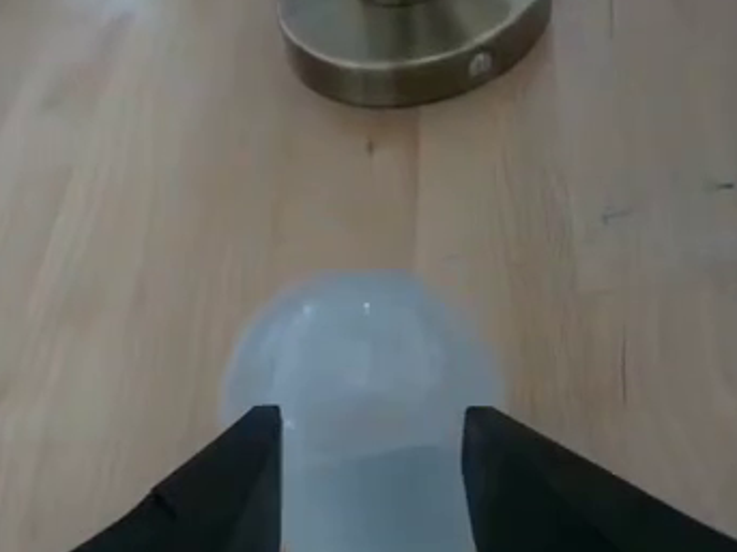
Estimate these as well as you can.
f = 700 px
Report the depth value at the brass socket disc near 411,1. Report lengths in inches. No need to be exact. Maybe 10 inches.
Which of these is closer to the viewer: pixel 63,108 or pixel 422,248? Pixel 422,248 is in front.
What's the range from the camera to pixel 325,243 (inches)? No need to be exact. Roughly 9 inches from the viewpoint.
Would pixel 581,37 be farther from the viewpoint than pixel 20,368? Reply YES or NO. YES
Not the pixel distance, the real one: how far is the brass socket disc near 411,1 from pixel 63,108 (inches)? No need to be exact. I'd say 6 inches.
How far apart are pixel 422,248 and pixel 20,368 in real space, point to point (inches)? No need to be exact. roughly 6 inches
